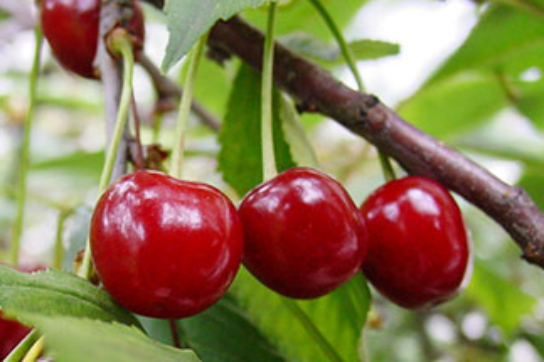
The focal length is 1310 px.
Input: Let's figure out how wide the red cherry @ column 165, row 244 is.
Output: 2.0 cm
